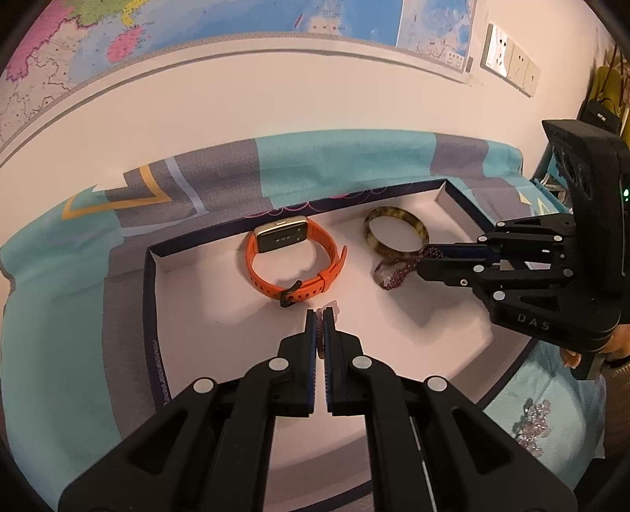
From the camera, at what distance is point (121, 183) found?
17.5cm

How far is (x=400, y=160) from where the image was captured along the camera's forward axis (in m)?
0.293

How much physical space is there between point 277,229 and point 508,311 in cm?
15.8

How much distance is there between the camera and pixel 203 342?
13.6 centimetres

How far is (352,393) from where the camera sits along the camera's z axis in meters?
0.069

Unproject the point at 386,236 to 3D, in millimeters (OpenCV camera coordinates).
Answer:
(62, -16, 209)

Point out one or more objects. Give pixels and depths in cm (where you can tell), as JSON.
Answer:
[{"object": "pale pink bracelet", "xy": [330, 305]}, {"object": "orange watch", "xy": [293, 258], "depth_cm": 18.4}, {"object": "tortoiseshell bangle", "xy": [395, 232]}, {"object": "purple beaded bracelet", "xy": [393, 273]}]

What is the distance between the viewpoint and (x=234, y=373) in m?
0.127

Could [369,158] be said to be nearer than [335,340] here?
No

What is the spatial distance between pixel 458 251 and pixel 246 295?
153 millimetres

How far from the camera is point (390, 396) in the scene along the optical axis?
0.201 ft

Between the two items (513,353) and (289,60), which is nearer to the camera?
(513,353)

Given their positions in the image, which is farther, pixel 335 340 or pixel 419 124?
pixel 419 124

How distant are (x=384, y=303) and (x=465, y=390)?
92mm

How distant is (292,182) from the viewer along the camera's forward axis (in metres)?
0.258

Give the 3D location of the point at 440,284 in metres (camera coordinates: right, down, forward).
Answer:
(0.102, 0.025, 0.182)

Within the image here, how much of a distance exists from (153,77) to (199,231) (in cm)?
15.4

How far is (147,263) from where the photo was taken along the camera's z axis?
0.137m
